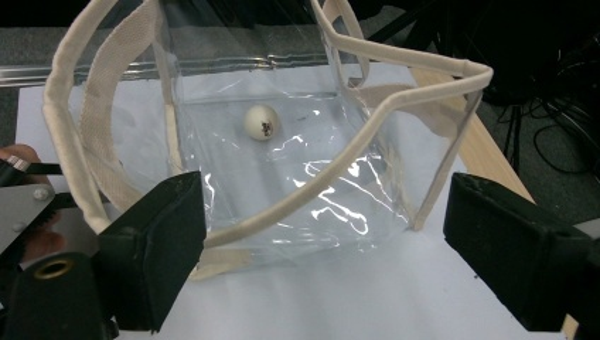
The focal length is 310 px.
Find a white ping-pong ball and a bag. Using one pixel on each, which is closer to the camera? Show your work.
White ping-pong ball: pixel (261, 121), depth: about 37.5 cm
Bag: pixel (317, 189), depth: about 13.5 cm
Compare the depths: 13.5 < 37.5
Answer: bag
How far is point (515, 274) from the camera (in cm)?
7.1
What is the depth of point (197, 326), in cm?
26.3
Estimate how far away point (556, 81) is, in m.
1.430
